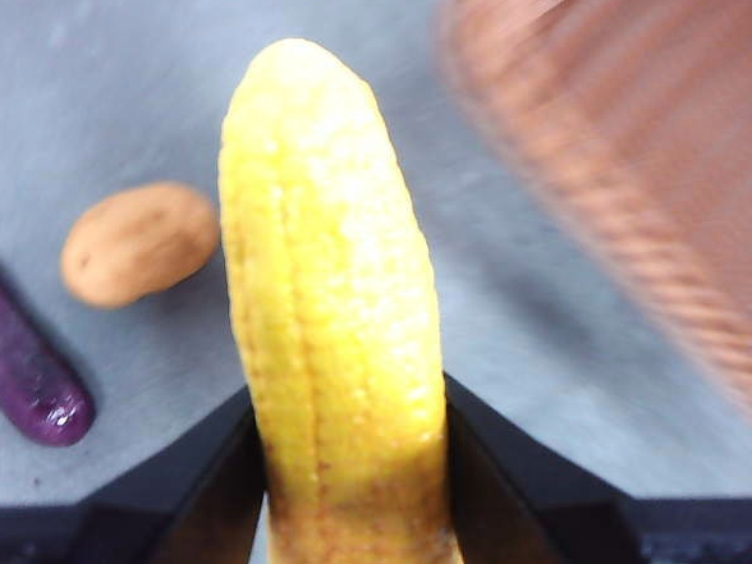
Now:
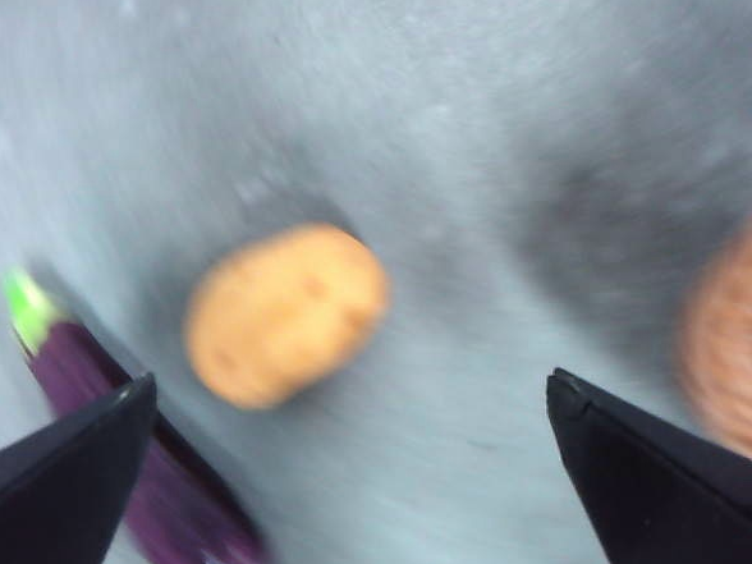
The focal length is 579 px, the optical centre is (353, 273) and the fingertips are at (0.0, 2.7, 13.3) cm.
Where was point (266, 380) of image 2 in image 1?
[114, 277]
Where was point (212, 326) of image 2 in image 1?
[81, 239]
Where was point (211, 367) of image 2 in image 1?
[74, 273]
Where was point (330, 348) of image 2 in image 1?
[166, 259]
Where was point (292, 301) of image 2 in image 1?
[141, 221]
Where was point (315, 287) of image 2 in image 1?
[160, 214]
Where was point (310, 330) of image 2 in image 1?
[151, 242]
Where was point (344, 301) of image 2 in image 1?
[180, 225]
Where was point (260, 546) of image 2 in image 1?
[90, 411]
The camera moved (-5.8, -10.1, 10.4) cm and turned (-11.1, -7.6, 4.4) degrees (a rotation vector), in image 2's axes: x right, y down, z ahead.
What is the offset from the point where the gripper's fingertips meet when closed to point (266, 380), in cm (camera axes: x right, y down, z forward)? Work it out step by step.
In image 1: (114, 277)
Lens distortion: small
Without the rotation = (114, 277) rotated by (11.1, 7.6, -4.4) degrees = (194, 181)
Shift in y = 181 - 380 = -199 px
Pixels from centre = 181 - 273 = -92 px
Depth = (focal length × move down - pixels from centre × move ahead) / shift = (579 × (-10.1) - (-92) × 10.4) / (-199) = (-5847.9 - (-956.8)) / (-199) = -4891.1 / (-199) = 24.6 cm
Right of the camera = (x - centre x) × depth / focal length = (266 - 353) × 24.6 / 579 = -3.7 cm
Down from the camera = (y - centre y) × depth / focal length = (380 - 273) × 24.6 / 579 = 4.5 cm
From the fingertips = (right, down, depth) - fingertips = (-3.7, 4.5, 24.6) - (0.0, 2.7, 13.3) = (-3.7, 1.8, 11.3) cm
Between the fingers? no
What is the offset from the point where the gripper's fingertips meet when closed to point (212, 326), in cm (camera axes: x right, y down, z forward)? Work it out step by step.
In image 1: (81, 239)
Lens distortion: small
Without the rotation = (81, 239) rotated by (11.1, 7.6, -4.4) degrees = (158, 146)
Shift in y = 146 - 326 = -180 px
Pixels from centre = 146 - 273 = -127 px
Depth = (focal length × move down - pixels from centre × move ahead) / shift = (579 × (-10.1) - (-127) × 10.4) / (-180) = (-5847.9 - (-1320.8)) / (-180) = -4527.1 / (-180) = 25.2 cm
Right of the camera = (x - centre x) × depth / focal length = (212 - 353) × 25.2 / 579 = -6.1 cm
Down from the camera = (y - centre y) × depth / focal length = (326 - 273) × 25.2 / 579 = 2.3 cm
From the fingertips = (right, down, depth) - fingertips = (-6.1, 2.3, 25.2) - (0.0, 2.7, 13.3) = (-6.1, -0.4, 11.9) cm
Between the fingers? no
